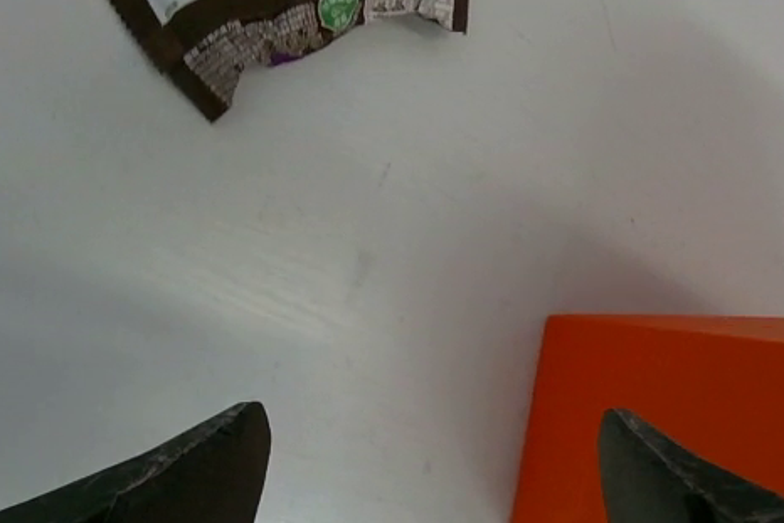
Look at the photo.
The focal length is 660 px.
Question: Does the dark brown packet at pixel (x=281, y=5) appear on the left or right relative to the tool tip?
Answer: Left.

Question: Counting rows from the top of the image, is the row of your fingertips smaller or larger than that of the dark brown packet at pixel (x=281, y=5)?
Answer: Larger.

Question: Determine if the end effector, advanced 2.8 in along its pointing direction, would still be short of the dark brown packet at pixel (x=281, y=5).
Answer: Yes

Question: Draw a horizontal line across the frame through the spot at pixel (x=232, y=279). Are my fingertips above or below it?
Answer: Below.

